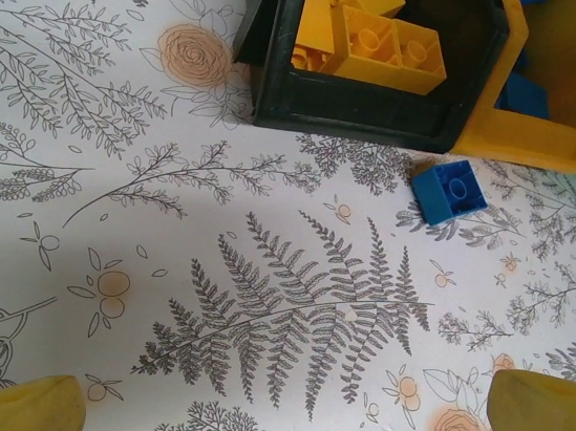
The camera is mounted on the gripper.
Q: Splitting the photo down the middle, which half would be safe to throw away if the blue lego at (447, 191) is needed, left or right?
A: left
Q: Which way should the wrist camera pan, left or right, to bring the blue lego at (447, 191) to the middle of the image?
A: right
